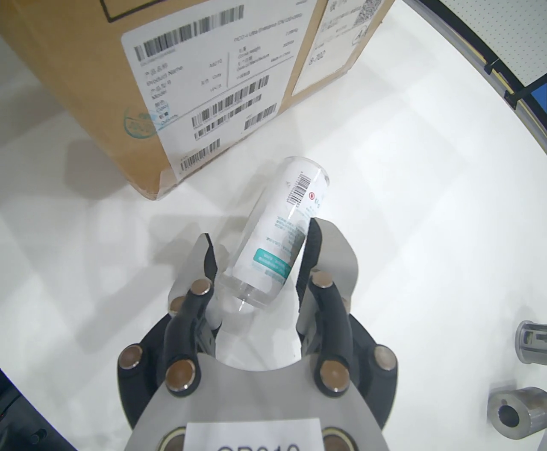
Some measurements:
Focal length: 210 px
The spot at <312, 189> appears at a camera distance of 0.122 m.
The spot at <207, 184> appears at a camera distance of 0.154 m.
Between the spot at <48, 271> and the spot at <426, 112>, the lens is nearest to the spot at <48, 271>.
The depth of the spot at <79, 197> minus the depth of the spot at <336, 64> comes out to -0.029 m.
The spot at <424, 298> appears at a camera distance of 0.170 m.
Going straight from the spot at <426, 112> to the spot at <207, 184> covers 0.252 m.
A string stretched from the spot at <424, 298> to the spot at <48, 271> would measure 0.277 m.
